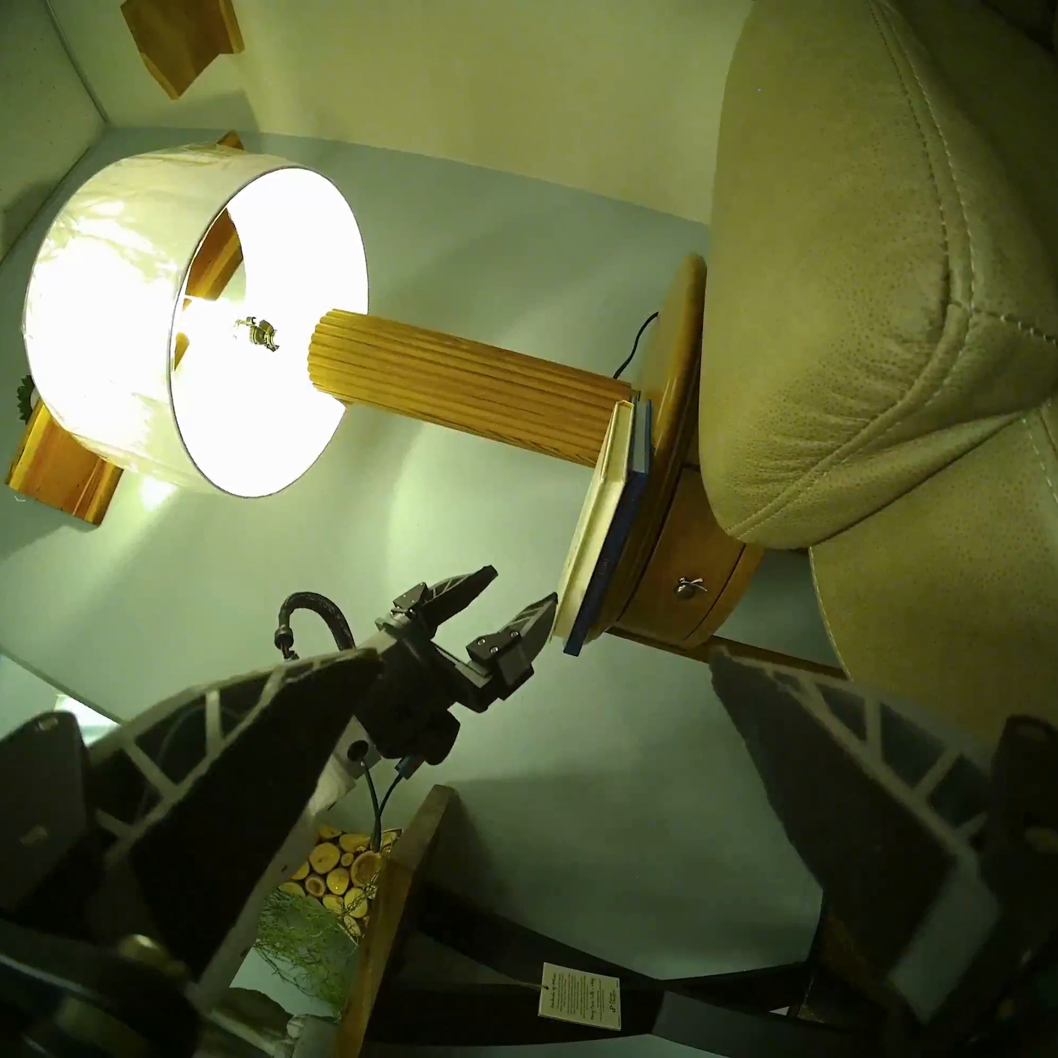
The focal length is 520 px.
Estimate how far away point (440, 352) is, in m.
0.641
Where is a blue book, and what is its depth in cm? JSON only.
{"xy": [642, 435], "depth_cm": 43.7}
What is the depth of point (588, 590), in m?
0.418
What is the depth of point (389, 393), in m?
0.652
